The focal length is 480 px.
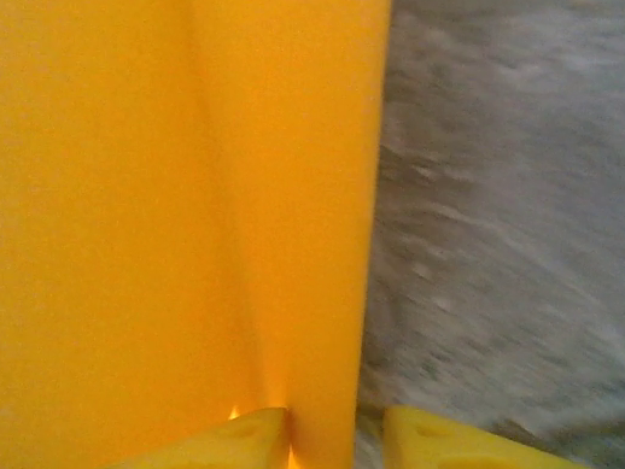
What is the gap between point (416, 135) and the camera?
8.0 centimetres

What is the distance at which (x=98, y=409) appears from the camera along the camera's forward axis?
0.353ft

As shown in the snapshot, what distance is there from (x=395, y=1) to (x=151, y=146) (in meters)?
0.06

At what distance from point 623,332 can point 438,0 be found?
58mm

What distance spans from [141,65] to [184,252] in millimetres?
38

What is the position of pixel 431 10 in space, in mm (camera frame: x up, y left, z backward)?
(35, -19, -75)

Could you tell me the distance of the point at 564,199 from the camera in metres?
0.07

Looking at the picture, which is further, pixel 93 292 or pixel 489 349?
pixel 93 292

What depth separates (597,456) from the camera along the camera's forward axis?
7.3cm

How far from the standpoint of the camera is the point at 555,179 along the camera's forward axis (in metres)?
0.07

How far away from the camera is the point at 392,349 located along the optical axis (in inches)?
3.51

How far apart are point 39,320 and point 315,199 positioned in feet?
0.22

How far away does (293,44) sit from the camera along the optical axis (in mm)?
84

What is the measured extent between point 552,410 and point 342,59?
0.07 metres

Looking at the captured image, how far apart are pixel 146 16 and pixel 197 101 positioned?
1.8 cm

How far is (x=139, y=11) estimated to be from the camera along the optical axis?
94mm

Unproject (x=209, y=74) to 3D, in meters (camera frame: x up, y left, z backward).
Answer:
(0.032, 0.020, -0.095)

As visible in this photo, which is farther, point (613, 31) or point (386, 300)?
point (386, 300)

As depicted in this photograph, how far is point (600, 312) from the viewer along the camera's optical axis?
0.228 feet

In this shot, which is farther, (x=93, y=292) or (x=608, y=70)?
(x=93, y=292)

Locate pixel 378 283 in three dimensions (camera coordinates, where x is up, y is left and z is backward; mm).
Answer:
(-9, -12, -88)
